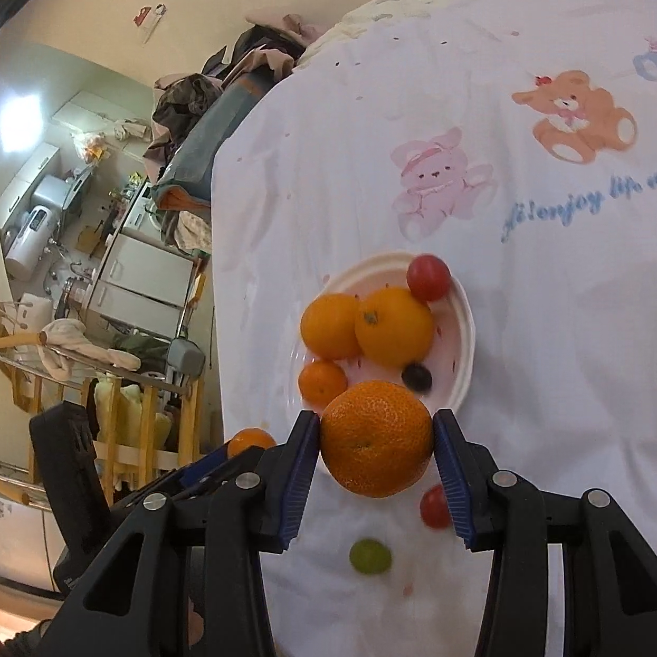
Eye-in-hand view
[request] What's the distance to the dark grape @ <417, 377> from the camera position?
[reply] 9.3 inches
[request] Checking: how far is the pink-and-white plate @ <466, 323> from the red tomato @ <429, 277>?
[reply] 1.6 inches
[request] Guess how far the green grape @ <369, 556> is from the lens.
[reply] 8.0 inches
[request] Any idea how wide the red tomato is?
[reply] 1.3 inches
